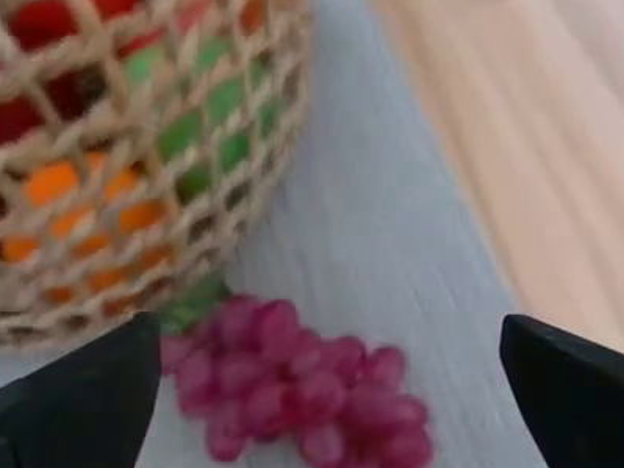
the grapes seen at column 302, row 392 camera range (m)	0.181
direct distance pixel column 116, row 288–the grapes seen at column 302, row 392 (m)	0.090
farther object (pixel column 490, row 158 | pixel column 258, row 415)	pixel column 490, row 158
nearer to lens (pixel column 410, row 439 / pixel column 208, row 296)	pixel column 410, row 439
closest to lens, pixel column 116, row 288 or pixel column 471, row 55	pixel column 116, row 288
